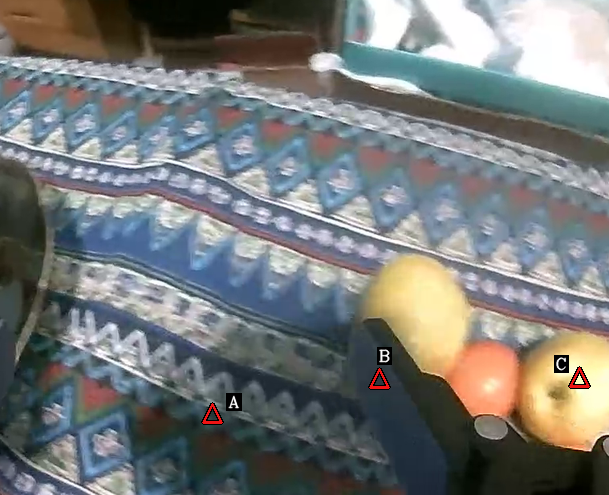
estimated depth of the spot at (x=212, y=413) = 10.2 inches
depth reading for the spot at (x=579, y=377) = 8.6 inches
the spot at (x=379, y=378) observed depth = 4.0 inches
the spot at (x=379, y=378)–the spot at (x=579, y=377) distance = 7.0 inches
